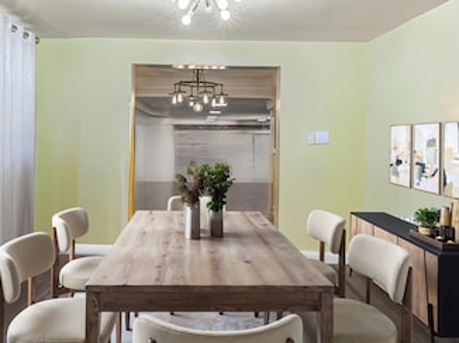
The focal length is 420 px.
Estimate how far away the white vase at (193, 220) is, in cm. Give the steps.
Endpoints: (191, 203), (193, 239)
Real size: about 20.3 cm
Apparent size = sqrt((193 - 191)^2 + (239 - 203)^2) = 36 px
Distance = focal length * real size / apparent size = 420 * 20.3 / 36 = 236.8 cm
